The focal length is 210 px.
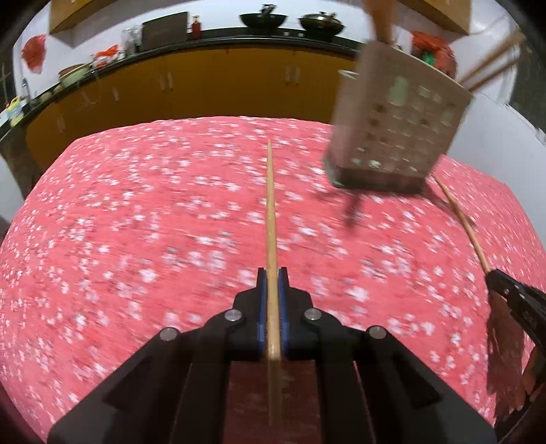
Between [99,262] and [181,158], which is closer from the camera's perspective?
[99,262]

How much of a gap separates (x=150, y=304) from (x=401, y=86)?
0.787ft

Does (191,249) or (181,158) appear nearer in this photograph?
(191,249)

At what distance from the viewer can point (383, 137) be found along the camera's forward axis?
15.6 cm

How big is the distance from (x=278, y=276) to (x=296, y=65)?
4.192ft

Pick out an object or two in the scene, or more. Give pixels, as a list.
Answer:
- red plastic bag (34,51)
- dark board (164,30)

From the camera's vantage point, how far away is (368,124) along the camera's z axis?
0.485ft

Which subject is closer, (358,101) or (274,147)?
(358,101)

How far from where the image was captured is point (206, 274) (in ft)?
0.438

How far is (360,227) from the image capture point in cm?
16.9

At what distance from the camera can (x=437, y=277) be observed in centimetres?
13.9

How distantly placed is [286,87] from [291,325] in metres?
1.320

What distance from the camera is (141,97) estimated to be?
98.8 centimetres

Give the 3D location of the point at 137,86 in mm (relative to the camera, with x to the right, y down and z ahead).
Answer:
(-861, -871, 923)

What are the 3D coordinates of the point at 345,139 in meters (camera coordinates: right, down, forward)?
(0.065, -0.074, 0.168)

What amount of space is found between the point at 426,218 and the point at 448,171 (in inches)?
7.65

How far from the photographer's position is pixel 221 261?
0.462 feet

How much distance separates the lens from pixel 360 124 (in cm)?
14.8
